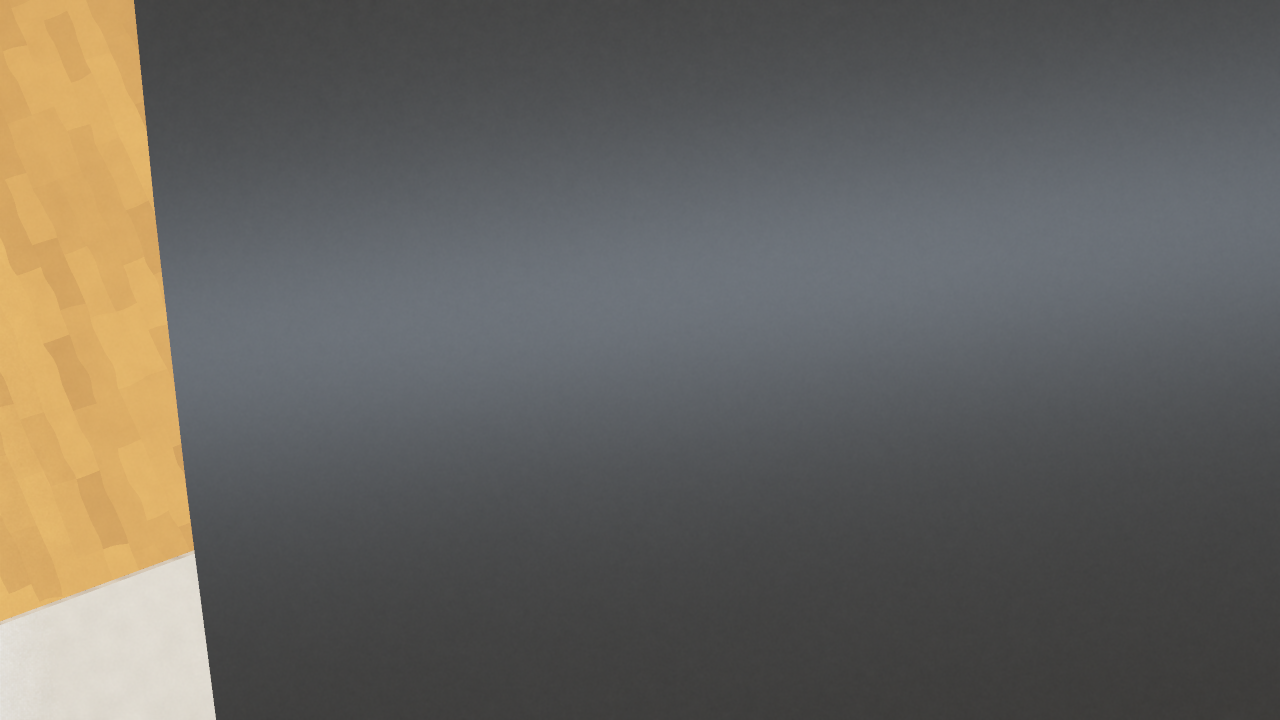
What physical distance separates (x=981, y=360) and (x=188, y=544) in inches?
66.24

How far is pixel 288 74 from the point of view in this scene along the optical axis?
0.386m

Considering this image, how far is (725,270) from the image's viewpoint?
1.254 ft

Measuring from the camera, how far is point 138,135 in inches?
84.94

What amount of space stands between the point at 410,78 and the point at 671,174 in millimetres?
24

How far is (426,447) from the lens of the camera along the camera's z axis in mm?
379

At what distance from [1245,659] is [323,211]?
9.1cm

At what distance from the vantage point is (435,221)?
0.381 m

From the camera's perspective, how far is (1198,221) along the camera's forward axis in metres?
0.385

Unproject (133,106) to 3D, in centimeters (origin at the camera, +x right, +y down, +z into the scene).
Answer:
(-24.3, -12.2, 216.6)

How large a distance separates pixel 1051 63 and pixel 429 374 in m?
0.060

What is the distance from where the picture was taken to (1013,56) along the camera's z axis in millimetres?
387

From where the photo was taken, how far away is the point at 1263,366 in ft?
1.262

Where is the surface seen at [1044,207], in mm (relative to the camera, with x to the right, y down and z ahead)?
(34, -13, 384)

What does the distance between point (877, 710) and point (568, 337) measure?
0.147 ft

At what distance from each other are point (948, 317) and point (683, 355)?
2.3 cm

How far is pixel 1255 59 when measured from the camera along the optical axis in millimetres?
387

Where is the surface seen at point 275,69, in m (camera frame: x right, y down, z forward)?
(-0.031, -0.025, 0.386)
